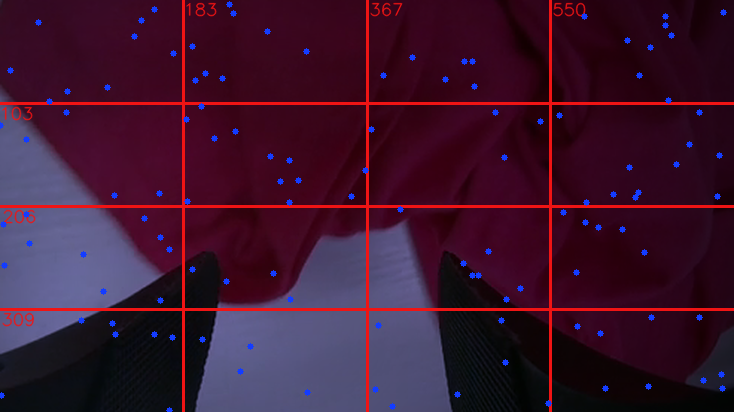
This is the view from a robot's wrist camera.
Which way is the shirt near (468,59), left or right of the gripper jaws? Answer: right
